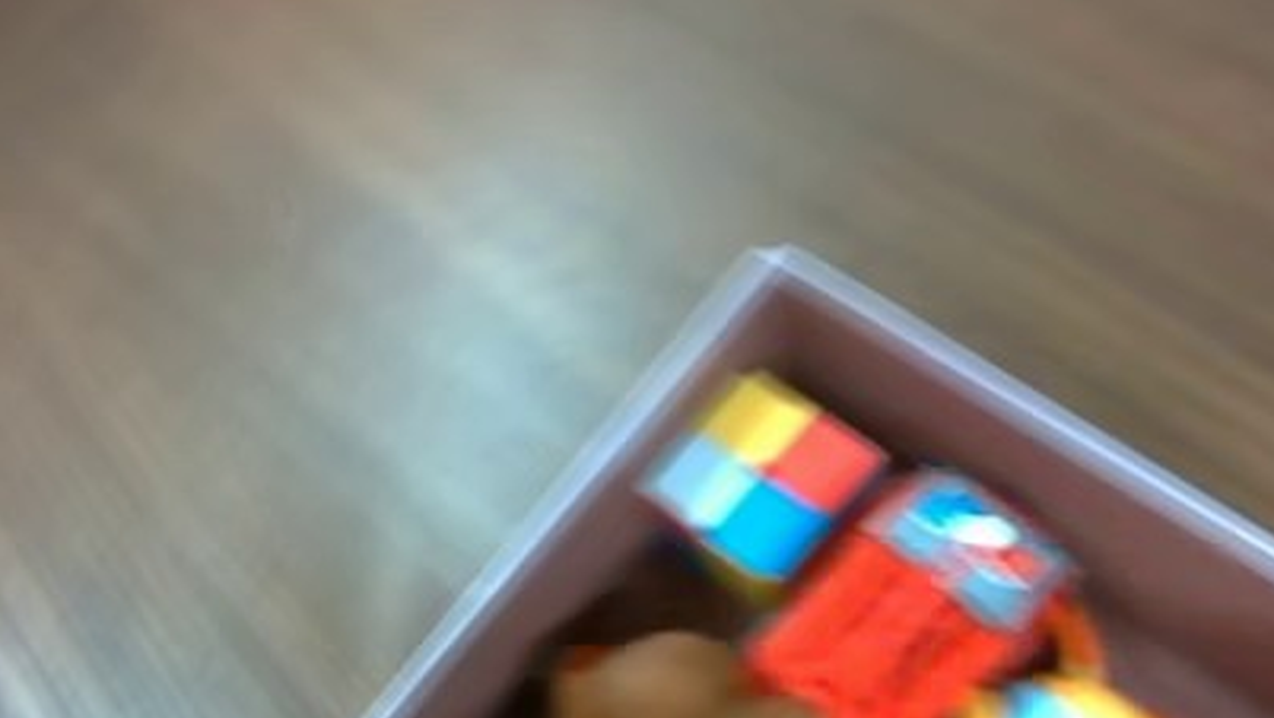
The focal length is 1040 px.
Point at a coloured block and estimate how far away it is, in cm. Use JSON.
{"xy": [827, 468], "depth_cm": 30.5}
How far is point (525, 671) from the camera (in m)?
0.323
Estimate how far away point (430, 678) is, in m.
0.267
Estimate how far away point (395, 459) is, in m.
0.383
